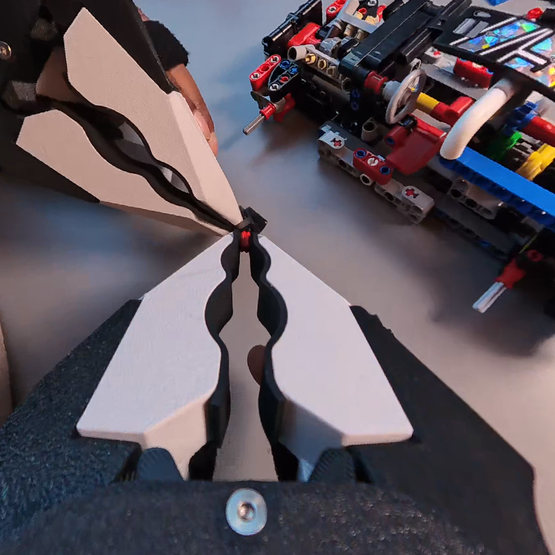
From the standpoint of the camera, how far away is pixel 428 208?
17.6 cm

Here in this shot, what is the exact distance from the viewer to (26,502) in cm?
5.2

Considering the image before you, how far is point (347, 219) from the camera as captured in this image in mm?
195

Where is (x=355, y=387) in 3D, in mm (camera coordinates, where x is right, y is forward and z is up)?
(16, 74, -22)

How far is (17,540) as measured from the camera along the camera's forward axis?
45mm

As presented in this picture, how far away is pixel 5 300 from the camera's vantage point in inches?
8.20

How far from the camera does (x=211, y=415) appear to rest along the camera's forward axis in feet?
0.23

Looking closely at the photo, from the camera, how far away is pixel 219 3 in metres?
0.27

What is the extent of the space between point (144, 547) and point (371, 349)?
0.06 meters

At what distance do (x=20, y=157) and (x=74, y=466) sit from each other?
0.14m

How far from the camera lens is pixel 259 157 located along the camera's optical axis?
0.22 meters

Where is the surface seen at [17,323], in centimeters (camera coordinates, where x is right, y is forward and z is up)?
(-16.1, 20.2, -2.8)

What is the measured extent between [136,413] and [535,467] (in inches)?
6.28

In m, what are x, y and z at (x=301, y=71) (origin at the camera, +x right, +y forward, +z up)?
(0.013, 0.203, 0.122)

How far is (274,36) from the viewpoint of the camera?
0.20m
